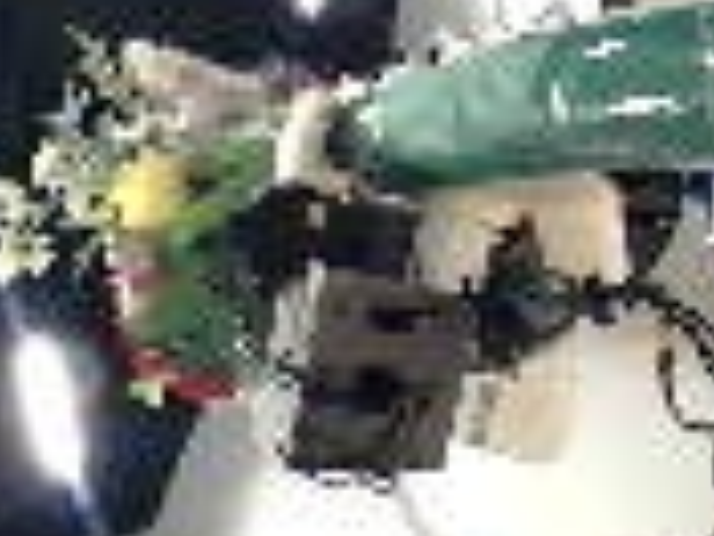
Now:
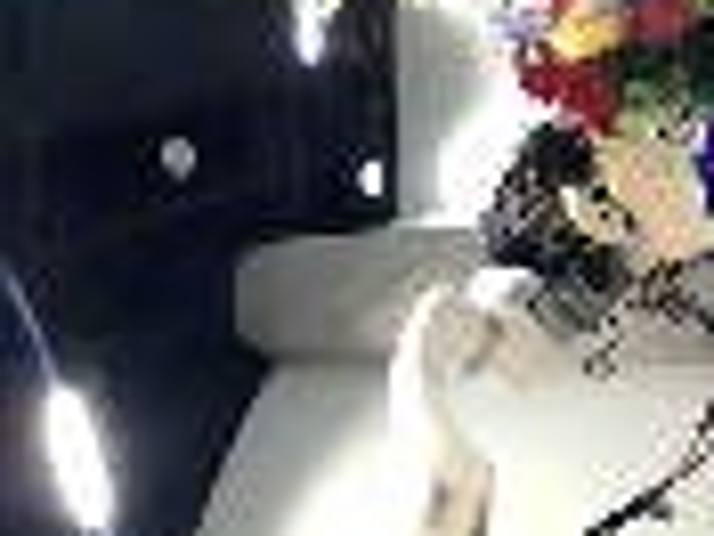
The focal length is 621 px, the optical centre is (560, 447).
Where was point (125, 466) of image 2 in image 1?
[98, 417]
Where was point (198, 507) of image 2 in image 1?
[171, 460]
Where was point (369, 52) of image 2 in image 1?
[371, 9]
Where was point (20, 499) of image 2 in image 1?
out of view
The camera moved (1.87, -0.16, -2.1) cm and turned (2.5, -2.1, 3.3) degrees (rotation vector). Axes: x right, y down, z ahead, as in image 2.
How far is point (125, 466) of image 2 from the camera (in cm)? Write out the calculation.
Same point in image 1: (98, 417)
Lens distortion: too large to triangulate
Depth by eye ≈ 293.3 cm
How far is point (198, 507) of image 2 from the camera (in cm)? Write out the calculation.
Same point in image 1: (171, 460)
Lens distortion: too large to triangulate
Depth by eye ≈ 342.4 cm
